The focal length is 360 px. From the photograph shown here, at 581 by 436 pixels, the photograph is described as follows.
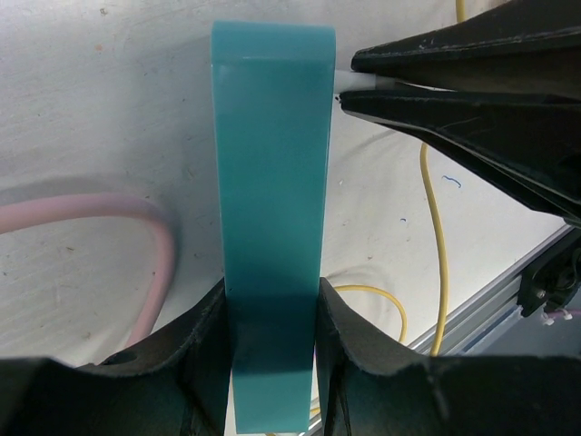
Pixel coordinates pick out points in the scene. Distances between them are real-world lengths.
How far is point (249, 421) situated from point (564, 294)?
41.6cm

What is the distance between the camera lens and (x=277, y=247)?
4.25 inches

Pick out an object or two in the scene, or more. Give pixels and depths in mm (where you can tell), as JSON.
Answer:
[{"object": "strip", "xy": [272, 164], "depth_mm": 97}, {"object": "plug", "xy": [360, 82], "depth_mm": 115}, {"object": "yellow cable", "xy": [436, 227]}]

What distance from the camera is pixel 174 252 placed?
14.7 centimetres

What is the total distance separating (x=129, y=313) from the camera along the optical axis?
0.15m

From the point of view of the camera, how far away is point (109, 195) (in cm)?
12.5

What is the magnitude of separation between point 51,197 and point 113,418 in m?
0.10

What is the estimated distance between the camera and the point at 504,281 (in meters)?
0.34

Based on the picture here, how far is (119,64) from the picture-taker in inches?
4.37

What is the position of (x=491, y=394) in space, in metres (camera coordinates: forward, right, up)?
(0.032, 0.018, -0.016)

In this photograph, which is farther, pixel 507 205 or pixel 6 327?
pixel 507 205

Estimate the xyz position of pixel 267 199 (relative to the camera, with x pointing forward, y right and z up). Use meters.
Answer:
(0.101, -0.008, 0.006)

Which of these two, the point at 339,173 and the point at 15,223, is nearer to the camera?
the point at 15,223

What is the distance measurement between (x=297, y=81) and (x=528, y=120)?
5.2 centimetres

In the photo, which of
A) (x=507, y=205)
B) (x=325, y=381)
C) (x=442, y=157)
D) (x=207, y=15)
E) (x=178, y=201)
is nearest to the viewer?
(x=325, y=381)

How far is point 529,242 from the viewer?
33.2 cm

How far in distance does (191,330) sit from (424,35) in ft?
0.32

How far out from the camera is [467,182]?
9.41 inches
